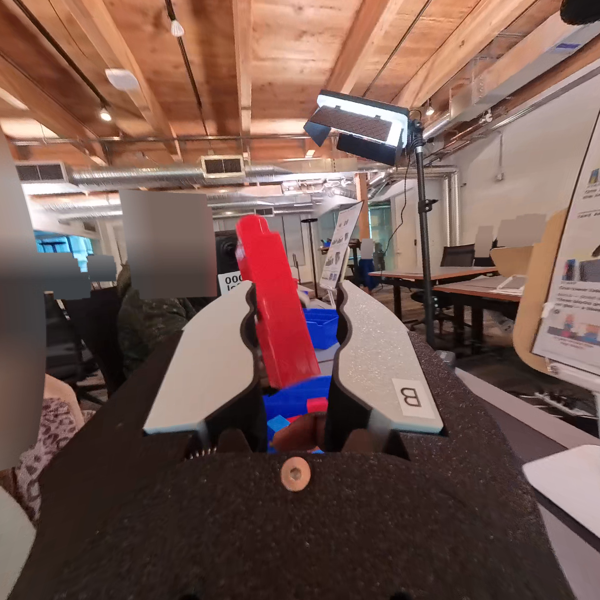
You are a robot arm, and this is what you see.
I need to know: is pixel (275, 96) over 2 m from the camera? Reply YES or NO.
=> YES
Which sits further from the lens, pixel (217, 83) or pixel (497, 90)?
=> pixel (217, 83)
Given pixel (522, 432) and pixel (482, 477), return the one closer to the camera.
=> pixel (482, 477)
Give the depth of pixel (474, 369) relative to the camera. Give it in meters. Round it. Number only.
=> 2.0
